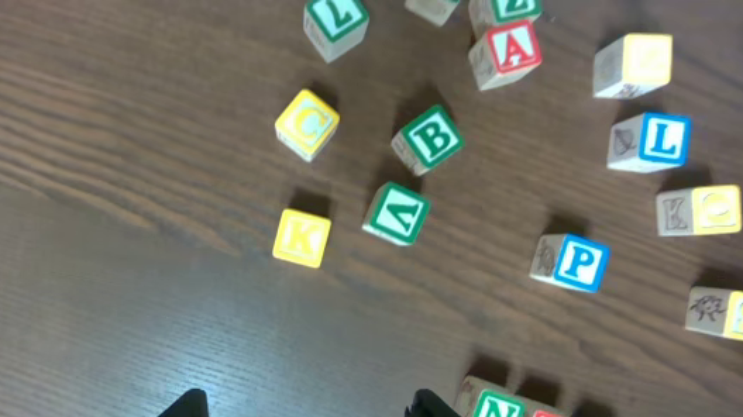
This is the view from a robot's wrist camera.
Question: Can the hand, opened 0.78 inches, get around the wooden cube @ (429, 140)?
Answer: no

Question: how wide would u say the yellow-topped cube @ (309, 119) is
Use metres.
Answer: 0.032 metres

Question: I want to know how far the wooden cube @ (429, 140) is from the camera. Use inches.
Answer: 11.1 inches

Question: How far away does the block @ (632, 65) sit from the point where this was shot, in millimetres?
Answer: 282 millimetres

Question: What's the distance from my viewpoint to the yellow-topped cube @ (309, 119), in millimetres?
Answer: 279 millimetres

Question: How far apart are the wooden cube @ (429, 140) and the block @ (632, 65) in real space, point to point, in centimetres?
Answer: 13.6 centimetres

